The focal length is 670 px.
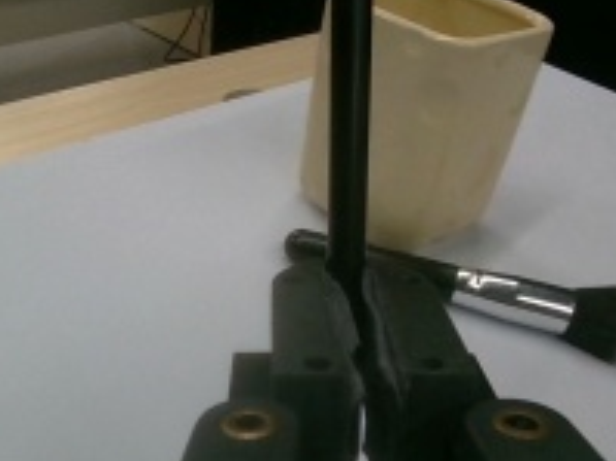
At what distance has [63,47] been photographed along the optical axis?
171.0cm

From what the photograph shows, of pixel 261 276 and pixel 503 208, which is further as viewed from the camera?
pixel 503 208

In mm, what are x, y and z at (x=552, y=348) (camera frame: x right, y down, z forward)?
(106, 52, 294)

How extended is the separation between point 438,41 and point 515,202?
6.09 inches

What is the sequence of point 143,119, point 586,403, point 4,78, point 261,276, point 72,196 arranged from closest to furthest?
1. point 586,403
2. point 261,276
3. point 72,196
4. point 143,119
5. point 4,78

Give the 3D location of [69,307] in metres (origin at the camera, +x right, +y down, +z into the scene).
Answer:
(-0.097, 0.031, 0.267)

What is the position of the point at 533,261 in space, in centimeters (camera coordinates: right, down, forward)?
(11.5, 1.6, 34.7)

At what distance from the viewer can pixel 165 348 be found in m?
0.258

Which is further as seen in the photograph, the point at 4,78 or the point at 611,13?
the point at 4,78

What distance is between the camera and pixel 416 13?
0.349 meters

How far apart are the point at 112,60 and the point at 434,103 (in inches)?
69.70

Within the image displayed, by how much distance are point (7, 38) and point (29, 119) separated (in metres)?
1.199

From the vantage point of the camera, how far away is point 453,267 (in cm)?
30.1

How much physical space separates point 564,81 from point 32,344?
1.545 feet

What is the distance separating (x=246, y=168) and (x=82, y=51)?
5.132 ft

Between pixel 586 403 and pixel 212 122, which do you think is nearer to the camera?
pixel 586 403

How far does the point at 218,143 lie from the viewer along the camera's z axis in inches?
15.57

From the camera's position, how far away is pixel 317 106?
32.2 centimetres

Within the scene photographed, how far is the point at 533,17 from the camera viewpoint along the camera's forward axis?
1.018 ft

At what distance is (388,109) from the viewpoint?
29.0cm

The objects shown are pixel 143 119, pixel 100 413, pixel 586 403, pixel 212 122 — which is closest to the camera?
pixel 100 413

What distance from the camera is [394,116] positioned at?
28.9 centimetres

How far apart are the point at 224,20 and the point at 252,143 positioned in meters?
1.084
